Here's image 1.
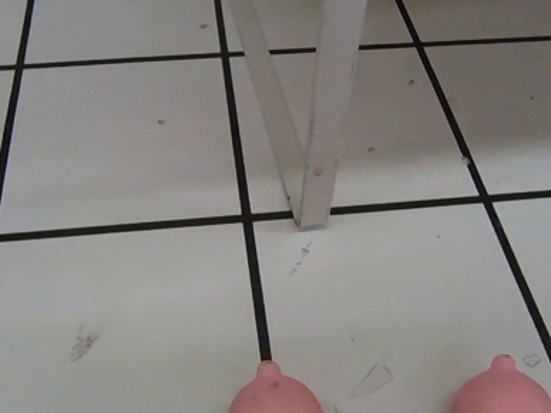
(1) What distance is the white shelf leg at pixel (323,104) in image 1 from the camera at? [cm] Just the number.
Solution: 17.1
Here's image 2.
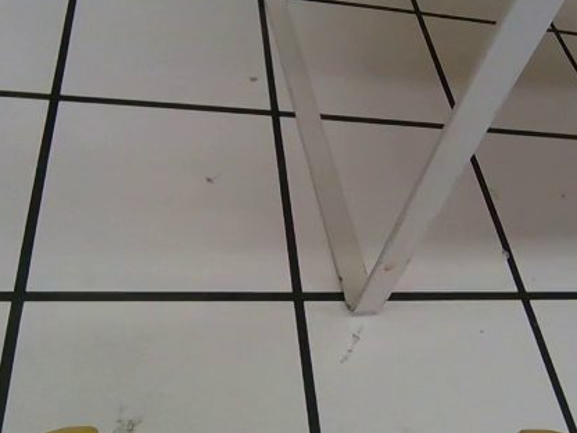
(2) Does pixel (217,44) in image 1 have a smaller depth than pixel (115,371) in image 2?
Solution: nope
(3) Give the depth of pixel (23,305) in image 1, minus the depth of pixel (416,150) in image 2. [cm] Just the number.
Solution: -7.8
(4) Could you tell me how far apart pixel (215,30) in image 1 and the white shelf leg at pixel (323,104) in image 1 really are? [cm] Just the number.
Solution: 14.5
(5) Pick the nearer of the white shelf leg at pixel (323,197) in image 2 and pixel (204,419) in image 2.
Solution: pixel (204,419) in image 2
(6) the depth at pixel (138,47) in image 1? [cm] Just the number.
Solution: 28.3
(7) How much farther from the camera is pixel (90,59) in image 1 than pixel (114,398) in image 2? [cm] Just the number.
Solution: 10.2
